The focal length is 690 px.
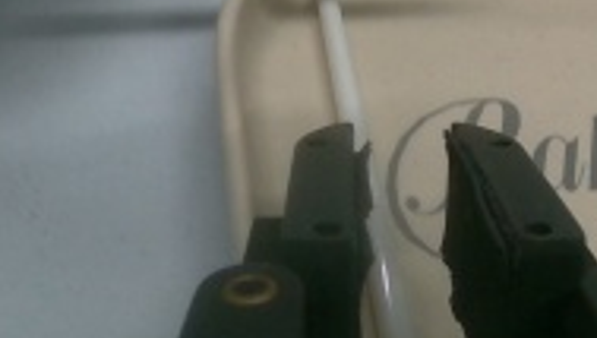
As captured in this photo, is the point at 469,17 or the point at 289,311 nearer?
the point at 289,311

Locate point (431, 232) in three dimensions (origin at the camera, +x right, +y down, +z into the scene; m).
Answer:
(0.021, 0.010, 0.107)

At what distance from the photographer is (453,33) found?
13.1 centimetres

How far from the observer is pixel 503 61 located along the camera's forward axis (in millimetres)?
131

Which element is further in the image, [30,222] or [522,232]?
[30,222]

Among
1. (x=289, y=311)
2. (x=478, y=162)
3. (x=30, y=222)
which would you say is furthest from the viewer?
(x=30, y=222)

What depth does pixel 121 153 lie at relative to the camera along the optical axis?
0.12m

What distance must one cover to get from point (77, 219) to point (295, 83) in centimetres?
4.2

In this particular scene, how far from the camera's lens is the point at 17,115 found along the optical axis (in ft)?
0.39

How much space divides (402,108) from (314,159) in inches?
1.34

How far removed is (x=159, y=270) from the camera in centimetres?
11.5

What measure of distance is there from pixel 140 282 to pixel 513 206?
6.3 centimetres

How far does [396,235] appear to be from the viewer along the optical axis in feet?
0.35

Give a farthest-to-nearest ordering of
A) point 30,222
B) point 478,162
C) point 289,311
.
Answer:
point 30,222
point 478,162
point 289,311

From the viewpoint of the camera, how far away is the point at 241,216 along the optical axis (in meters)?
0.10

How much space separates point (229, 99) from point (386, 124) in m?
0.03

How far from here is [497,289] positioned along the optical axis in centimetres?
7.6

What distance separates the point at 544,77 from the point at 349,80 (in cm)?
4.3

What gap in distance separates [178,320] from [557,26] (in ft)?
0.31

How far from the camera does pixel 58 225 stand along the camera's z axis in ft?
0.38

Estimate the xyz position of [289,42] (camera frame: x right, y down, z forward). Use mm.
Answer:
(-1, -22, 120)

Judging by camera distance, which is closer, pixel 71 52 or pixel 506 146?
pixel 506 146

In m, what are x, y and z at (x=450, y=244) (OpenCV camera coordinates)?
(0.021, 0.010, 0.093)
